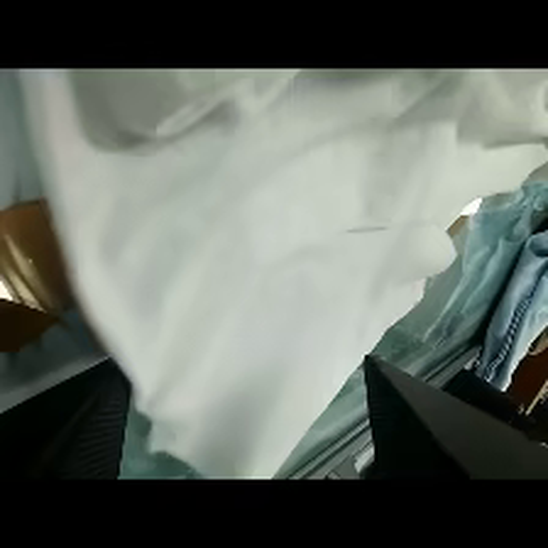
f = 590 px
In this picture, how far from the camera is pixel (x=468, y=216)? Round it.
Somewhere near 0.40 m.

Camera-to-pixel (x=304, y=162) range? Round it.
About 0.20 m from the camera.

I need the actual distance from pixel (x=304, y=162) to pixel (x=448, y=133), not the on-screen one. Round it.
roughly 0.12 m

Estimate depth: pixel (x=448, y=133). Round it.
Depth: 0.28 m.

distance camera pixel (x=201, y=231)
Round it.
That's 0.17 m.

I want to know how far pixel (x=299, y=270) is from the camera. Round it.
Depth: 0.24 m.

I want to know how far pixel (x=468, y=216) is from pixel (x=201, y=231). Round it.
Just about 0.28 m.

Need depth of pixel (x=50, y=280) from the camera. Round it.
Roughly 0.14 m.

